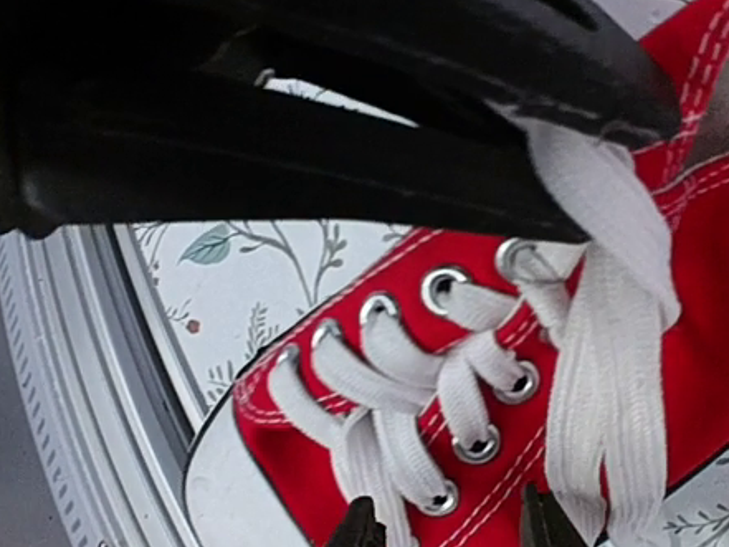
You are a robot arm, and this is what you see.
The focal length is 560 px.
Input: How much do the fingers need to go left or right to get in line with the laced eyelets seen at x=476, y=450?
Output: Probably 0.5 cm to the right.
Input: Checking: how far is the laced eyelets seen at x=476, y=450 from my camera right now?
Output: 11.1 cm.
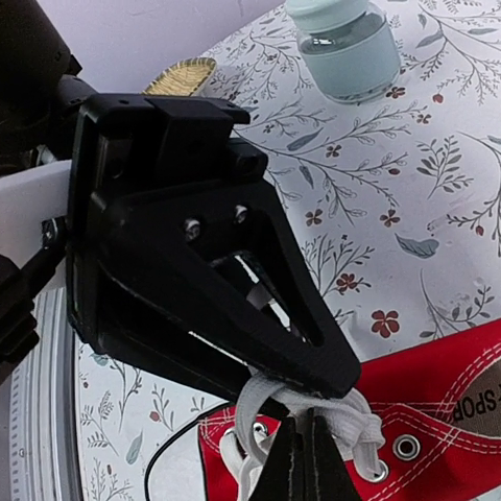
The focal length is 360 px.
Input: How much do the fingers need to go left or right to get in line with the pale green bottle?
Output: Probably 3.4 cm to the right.
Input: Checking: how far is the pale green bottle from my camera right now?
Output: 23.8 cm.
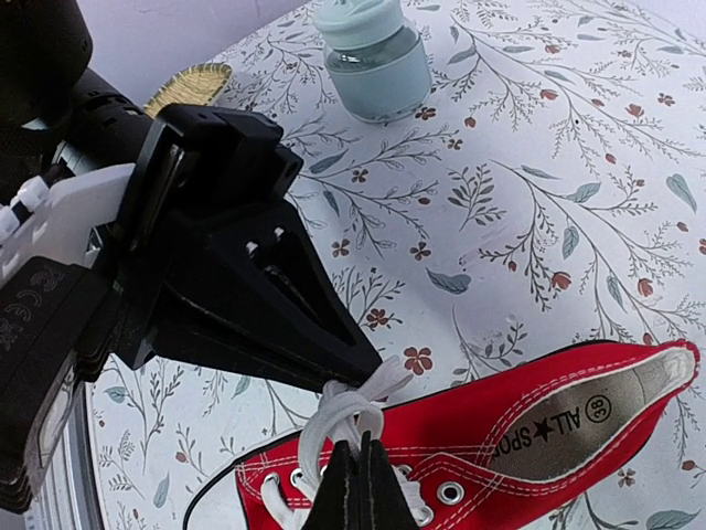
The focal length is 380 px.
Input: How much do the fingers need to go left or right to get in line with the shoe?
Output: Probably 8.8 cm to the right.
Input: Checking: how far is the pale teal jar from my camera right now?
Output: 24.4 cm.
